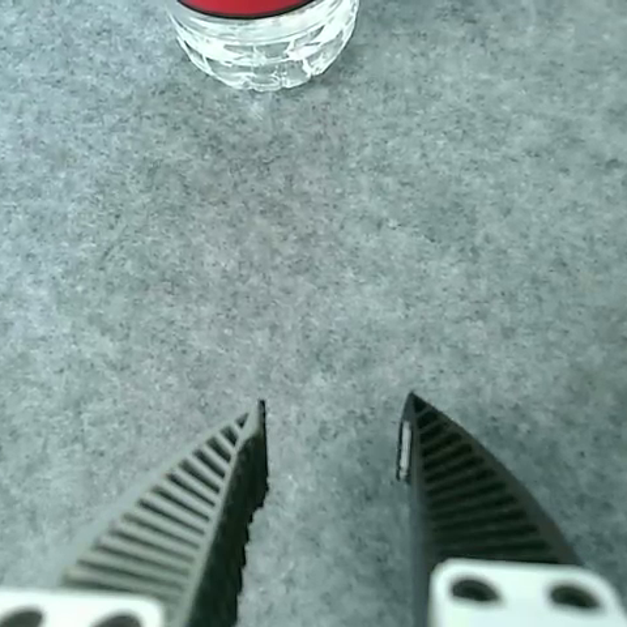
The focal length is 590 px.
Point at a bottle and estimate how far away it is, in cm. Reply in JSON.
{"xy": [254, 45], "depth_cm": 16.6}
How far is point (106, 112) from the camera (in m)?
0.186
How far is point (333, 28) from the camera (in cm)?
17.0
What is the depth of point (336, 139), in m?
0.179
